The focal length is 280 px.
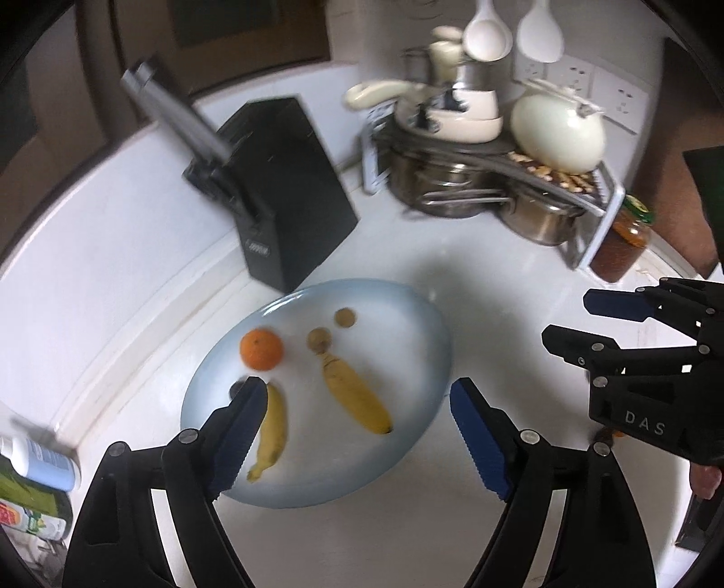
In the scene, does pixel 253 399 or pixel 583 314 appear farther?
pixel 583 314

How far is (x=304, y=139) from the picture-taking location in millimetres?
249

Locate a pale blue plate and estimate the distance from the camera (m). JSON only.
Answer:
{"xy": [407, 326], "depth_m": 0.310}

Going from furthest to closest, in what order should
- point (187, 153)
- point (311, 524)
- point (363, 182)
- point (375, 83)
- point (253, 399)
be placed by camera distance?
point (363, 182), point (187, 153), point (375, 83), point (311, 524), point (253, 399)

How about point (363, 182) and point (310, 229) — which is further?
point (363, 182)

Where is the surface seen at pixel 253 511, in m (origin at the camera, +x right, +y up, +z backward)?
(-0.103, -0.200, -0.203)

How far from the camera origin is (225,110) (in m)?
0.247

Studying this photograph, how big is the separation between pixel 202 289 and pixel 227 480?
1.143 feet

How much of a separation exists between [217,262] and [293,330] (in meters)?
0.157

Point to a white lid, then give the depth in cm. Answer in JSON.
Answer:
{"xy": [559, 129], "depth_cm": 24.1}

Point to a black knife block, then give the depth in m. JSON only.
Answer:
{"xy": [290, 199], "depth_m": 0.278}

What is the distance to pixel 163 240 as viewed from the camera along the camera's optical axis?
0.279 metres

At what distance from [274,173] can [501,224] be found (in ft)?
1.245

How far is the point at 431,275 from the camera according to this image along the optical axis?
36.4 cm

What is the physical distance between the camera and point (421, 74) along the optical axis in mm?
286

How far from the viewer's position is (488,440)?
0.072 meters

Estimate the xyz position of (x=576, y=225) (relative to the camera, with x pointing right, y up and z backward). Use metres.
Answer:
(0.383, 0.144, -0.363)

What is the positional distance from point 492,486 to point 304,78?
47.4cm

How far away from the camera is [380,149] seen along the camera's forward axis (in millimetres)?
418

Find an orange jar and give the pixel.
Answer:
[627,235]

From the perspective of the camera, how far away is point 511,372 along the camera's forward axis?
27.2 centimetres
